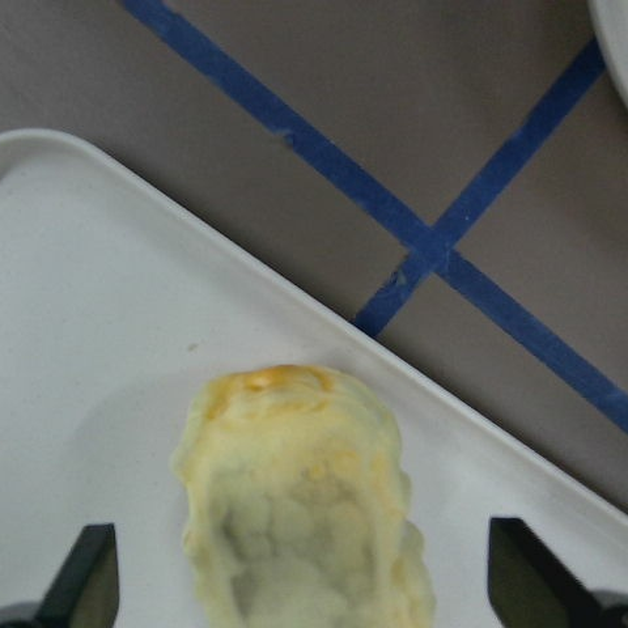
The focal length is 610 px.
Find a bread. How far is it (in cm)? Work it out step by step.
Pixel: (301, 539)
Opposite edges: (188, 525), (408, 487)
Apparent size = √((408 - 188)² + (525 - 487)²) = 223 px
Actual size ≈ 6.4 cm
Distance = focal length × actual size / apparent size = 610 × 6.4 / 223 = 17.5 cm
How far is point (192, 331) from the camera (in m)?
0.20
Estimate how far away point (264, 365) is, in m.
0.20
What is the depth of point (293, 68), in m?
0.20
